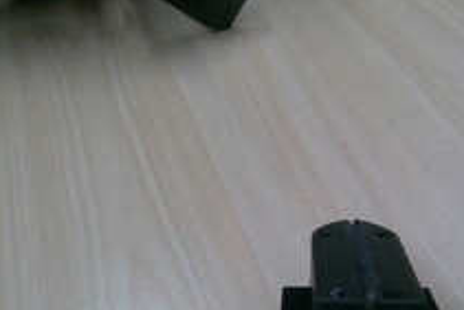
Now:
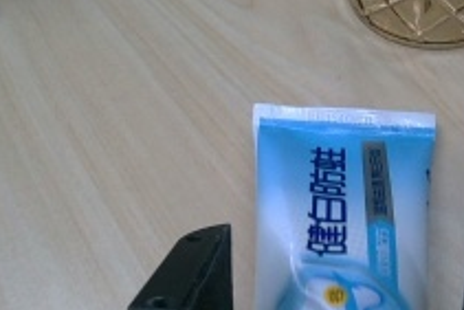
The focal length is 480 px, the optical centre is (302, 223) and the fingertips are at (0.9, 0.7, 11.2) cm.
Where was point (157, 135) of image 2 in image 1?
[441, 163]
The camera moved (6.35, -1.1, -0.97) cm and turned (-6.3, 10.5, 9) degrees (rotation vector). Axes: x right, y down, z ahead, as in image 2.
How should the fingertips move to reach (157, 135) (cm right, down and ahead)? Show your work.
Match in image 1: (441, 163)
Lens distortion: small
With the camera's turn undone = (441, 163) rotated by (6.3, -10.5, -9) degrees = (337, 97)
Parallax in x = 337 - 157 = 180 px
Pixels from centre = 337 - 302 = 35 px
Depth = (focal length · move right - pixels from centre · move ahead) / parallax = (480 · 6.35 - 35 · (-0.97)) / 180 = (3048 - (-33.95)) / 180 = 3081.95 / 180 = 17.1 cm
Right of the camera = (x - centre x) · depth / focal length = (157 - 302) · 17.1 / 480 = -5.2 cm
Down from the camera = (y - centre y) · depth / focal length = (135 - 223) · 17.1 / 480 = -3.1 cm
From the fingertips = (right, down, depth) - fingertips = (-5.2, -3.1, 17.1) - (0.9, 0.7, 11.2) = (-6.1, -3.8, 5.9) cm
Would the fingertips close on that exact spot? no
